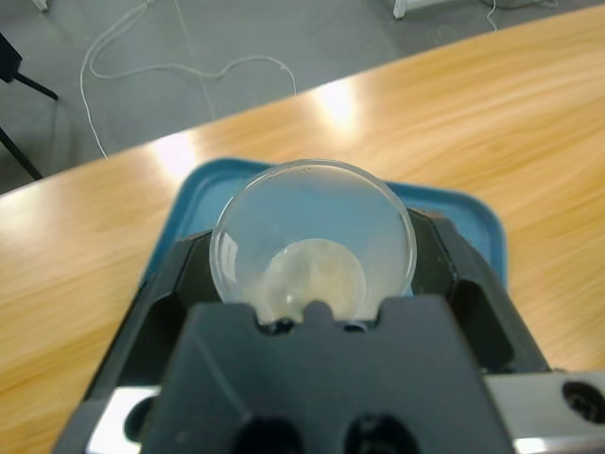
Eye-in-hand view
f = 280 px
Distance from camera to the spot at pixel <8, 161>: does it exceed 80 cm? Yes
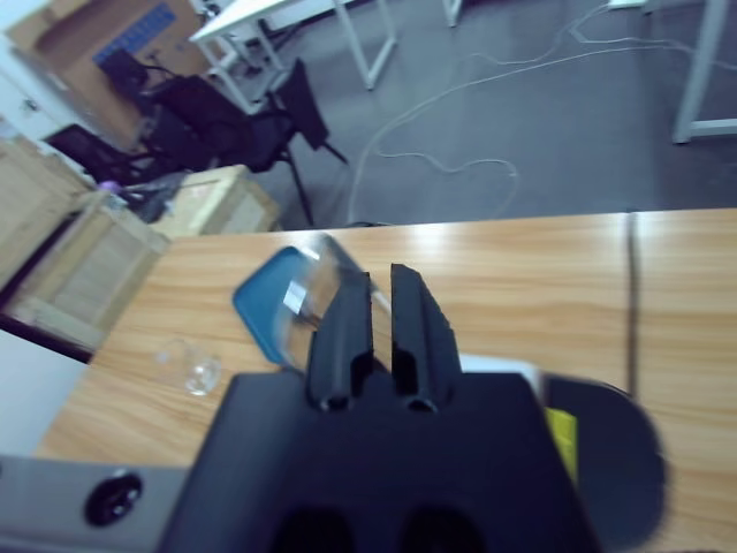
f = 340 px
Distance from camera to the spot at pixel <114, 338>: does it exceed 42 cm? Yes
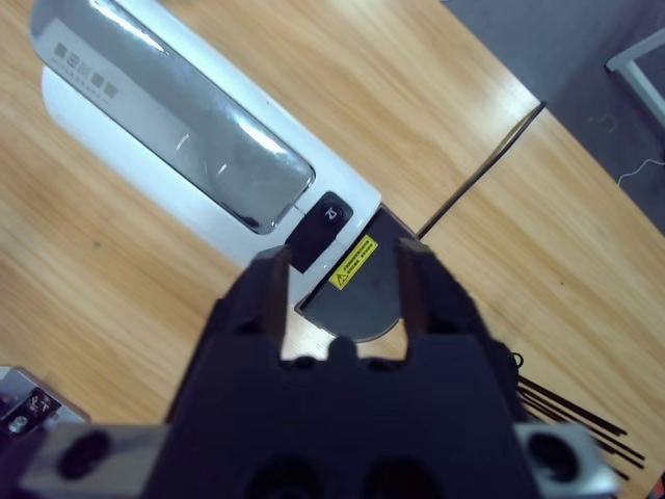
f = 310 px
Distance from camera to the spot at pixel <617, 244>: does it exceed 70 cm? No
